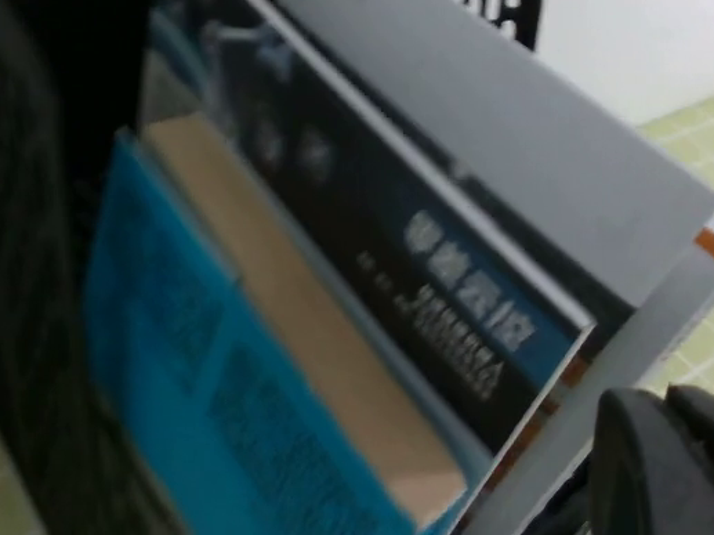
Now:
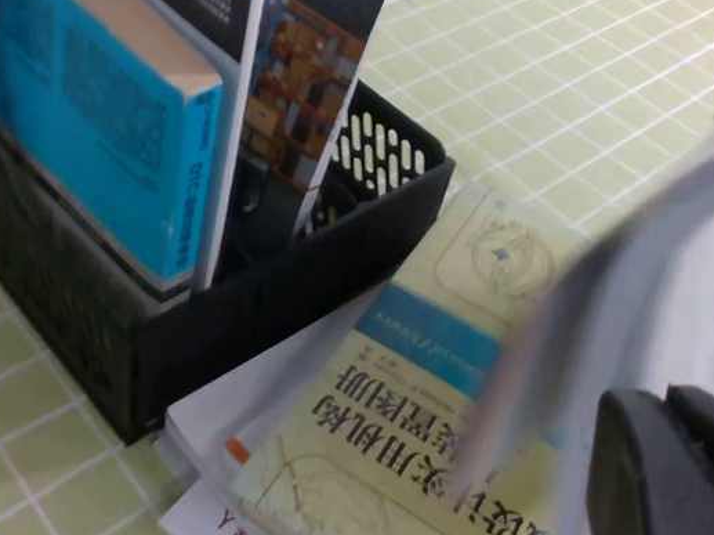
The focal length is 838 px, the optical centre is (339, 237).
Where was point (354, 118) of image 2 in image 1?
hidden
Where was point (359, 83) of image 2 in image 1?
hidden
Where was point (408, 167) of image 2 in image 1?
hidden
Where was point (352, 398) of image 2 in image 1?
out of view
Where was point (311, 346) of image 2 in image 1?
out of view
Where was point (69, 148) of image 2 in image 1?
[201, 472]
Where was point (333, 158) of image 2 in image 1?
hidden
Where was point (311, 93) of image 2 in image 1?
hidden
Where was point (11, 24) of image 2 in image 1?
[152, 298]
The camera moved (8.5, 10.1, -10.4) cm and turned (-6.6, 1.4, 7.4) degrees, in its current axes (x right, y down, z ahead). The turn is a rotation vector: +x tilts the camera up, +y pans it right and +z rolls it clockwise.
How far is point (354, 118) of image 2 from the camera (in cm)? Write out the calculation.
In image 1: hidden, so can't triangulate
Depth ≈ 61.9 cm
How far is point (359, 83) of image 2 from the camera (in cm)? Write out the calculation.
In image 1: hidden, so can't triangulate
Depth ≈ 60.6 cm
